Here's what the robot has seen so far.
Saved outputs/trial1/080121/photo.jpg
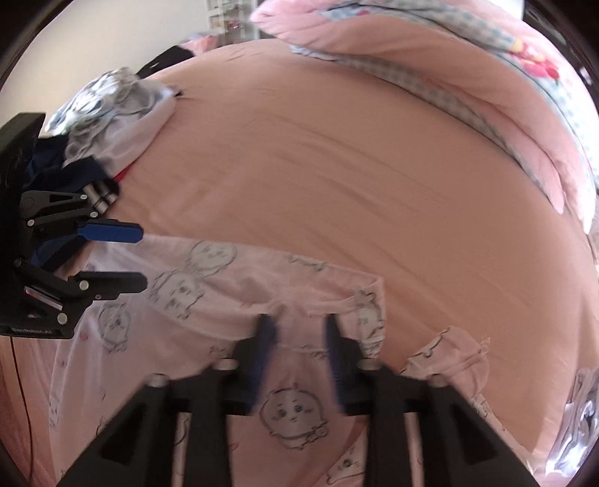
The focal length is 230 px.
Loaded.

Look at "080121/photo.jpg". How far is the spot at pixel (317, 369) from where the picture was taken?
132 mm
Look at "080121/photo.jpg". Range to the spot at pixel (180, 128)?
284 mm
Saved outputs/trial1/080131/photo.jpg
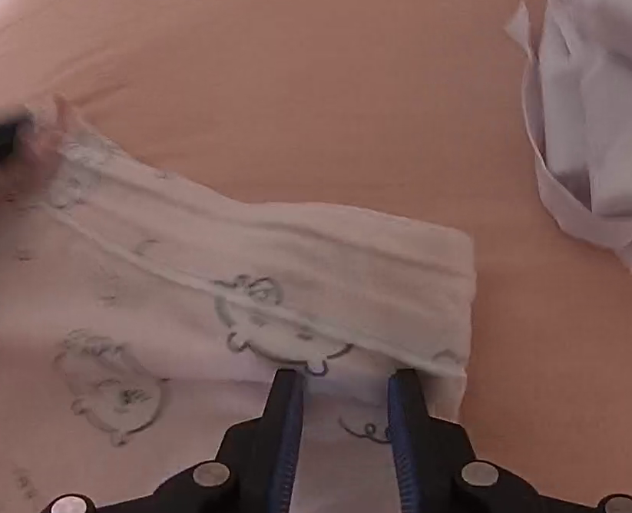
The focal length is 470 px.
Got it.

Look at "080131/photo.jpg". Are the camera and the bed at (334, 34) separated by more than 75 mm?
yes
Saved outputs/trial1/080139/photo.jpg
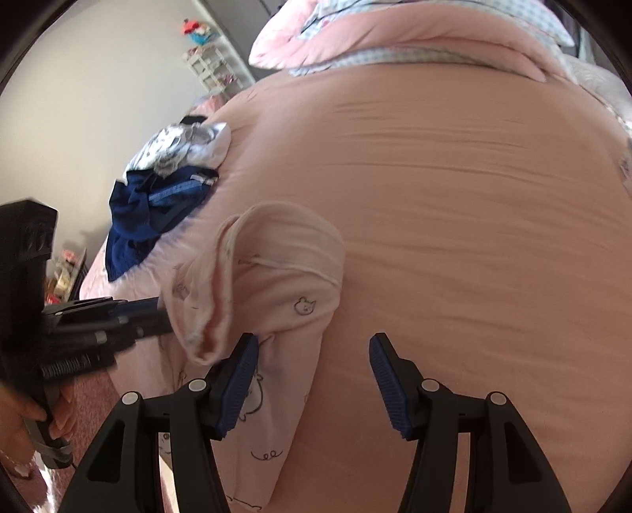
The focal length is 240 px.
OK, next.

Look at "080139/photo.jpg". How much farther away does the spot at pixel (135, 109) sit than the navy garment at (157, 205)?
875 mm
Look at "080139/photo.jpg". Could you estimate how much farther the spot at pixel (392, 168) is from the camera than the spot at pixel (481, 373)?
105 mm
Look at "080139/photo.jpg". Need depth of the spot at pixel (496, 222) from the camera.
133 mm
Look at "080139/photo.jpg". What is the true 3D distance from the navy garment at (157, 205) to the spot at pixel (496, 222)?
416 mm
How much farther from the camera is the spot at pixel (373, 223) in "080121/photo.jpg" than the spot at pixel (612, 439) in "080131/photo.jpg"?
100 mm
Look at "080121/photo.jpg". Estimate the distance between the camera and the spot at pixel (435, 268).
179 mm
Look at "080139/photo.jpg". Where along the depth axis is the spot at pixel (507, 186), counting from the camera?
140 mm
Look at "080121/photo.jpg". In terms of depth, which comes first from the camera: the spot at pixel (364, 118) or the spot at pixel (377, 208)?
the spot at pixel (377, 208)
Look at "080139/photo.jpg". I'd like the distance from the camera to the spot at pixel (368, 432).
107 mm
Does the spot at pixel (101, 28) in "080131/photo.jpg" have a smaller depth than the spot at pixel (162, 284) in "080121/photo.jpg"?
no
